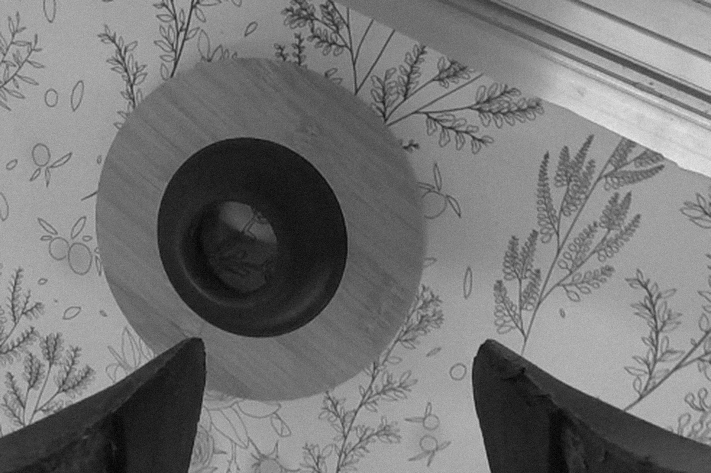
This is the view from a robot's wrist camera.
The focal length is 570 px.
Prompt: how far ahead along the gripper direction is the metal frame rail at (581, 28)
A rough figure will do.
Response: around 9 cm

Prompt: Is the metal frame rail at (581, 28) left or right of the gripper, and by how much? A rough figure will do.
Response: right 8 cm

